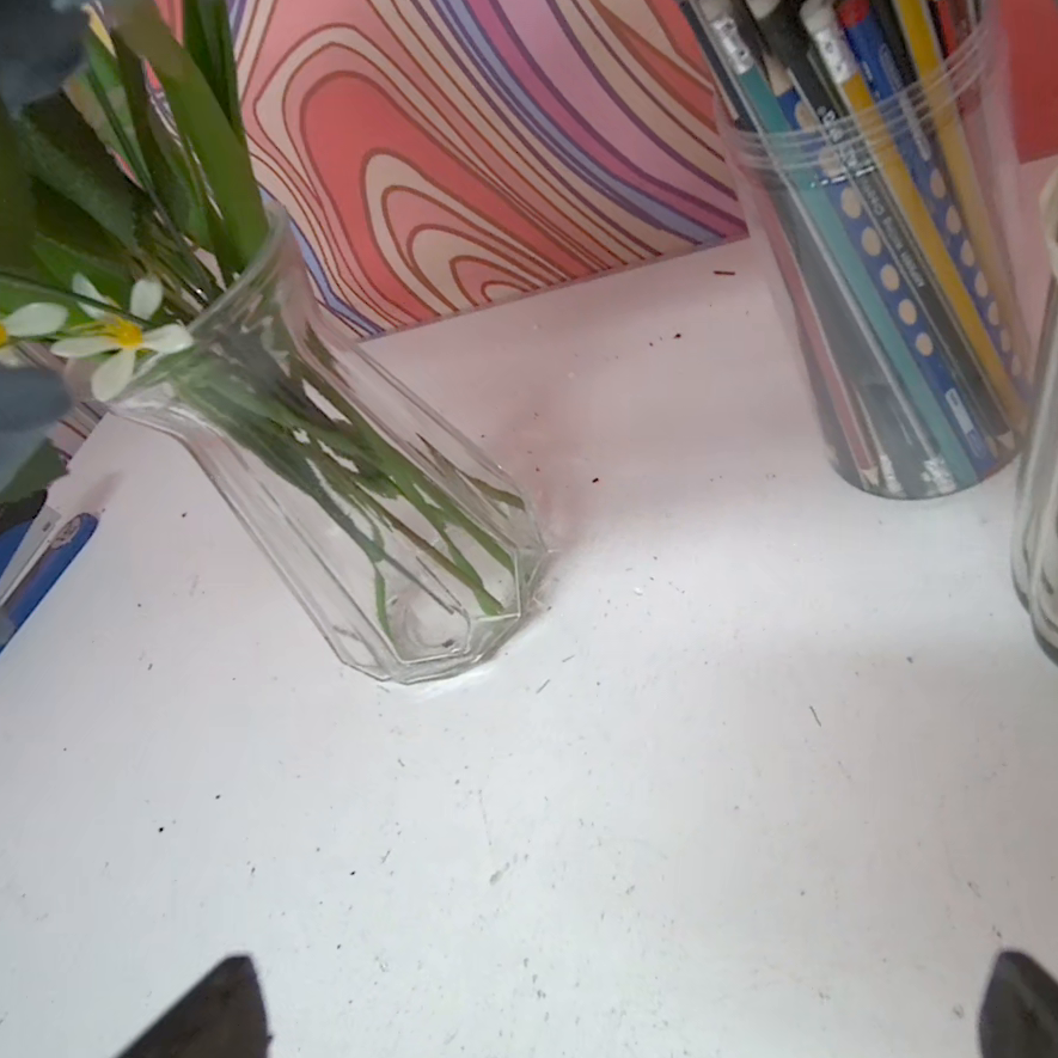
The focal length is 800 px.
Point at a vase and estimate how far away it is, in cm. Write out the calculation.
Location: (370, 499)
Opposite edges: (197, 317), (498, 647)
Size in pixels = √((498 − 197)² + (647 − 317)²) = 447 px
Physical size ≈ 17.5 cm
Depth = focal length × physical size / size in pixels = 800 × 17.5 / 447 = 31.3 cm
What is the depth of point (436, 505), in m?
0.331
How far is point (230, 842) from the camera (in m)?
0.377
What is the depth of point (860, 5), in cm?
19.6
